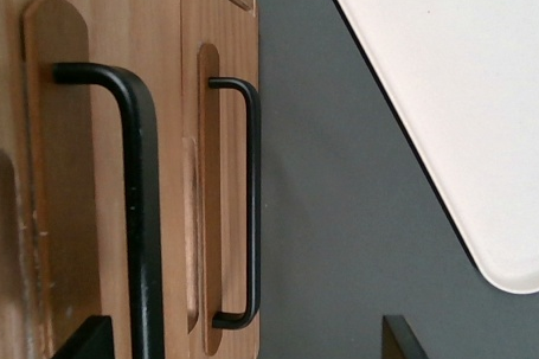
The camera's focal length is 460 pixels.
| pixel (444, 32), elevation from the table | 0.0 cm |
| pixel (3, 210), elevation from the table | 29.9 cm |
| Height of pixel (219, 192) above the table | 12.0 cm |
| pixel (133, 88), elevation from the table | 27.4 cm |
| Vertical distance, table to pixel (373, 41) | 0.0 cm |
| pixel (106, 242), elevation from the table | 25.3 cm |
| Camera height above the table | 40.8 cm |
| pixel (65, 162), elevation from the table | 27.5 cm |
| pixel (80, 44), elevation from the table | 26.2 cm |
